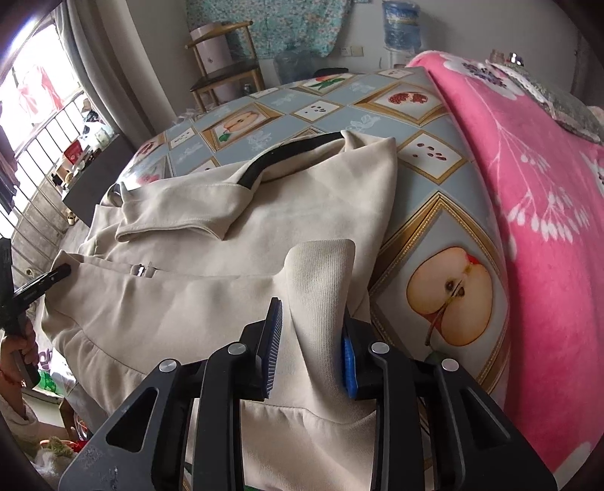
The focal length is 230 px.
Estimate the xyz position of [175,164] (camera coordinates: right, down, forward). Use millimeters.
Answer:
(-230, -145, 339)

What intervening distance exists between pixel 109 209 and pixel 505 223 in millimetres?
555

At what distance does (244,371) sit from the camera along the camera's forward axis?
0.067 metres

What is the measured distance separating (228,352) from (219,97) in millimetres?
1882

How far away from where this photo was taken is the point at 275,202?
20.1cm

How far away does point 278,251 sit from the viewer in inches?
6.77

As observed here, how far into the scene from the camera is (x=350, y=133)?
21.7 centimetres

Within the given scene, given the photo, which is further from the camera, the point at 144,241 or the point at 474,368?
the point at 144,241

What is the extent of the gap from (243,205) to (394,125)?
7.95 inches

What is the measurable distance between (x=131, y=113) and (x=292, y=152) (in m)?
1.692

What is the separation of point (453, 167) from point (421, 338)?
162 millimetres

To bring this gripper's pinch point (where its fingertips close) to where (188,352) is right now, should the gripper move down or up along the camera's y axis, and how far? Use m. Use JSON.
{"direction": "down", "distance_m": 0.040}

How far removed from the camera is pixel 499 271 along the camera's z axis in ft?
0.422

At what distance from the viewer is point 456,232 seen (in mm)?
148

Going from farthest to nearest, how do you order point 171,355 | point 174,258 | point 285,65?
point 285,65
point 174,258
point 171,355

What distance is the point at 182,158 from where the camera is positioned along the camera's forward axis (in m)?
0.343

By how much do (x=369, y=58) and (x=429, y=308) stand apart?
188.5 cm

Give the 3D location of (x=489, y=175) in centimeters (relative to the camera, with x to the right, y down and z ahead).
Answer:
(21.0, -8.3, 19.8)

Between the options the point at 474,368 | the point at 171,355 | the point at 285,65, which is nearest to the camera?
the point at 474,368

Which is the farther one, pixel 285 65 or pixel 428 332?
pixel 285 65

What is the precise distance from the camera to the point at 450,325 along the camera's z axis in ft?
0.387

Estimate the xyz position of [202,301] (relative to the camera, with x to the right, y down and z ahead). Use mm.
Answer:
(-80, 41, 161)

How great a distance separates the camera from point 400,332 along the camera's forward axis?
0.128 metres

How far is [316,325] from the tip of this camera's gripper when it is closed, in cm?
3.0

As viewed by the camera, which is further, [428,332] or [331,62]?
[331,62]

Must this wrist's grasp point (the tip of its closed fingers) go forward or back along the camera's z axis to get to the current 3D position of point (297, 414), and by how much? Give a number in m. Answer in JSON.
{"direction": "back", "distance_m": 0.032}

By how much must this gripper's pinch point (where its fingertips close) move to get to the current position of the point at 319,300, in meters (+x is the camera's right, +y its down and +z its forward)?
(0.004, -0.012, -0.025)
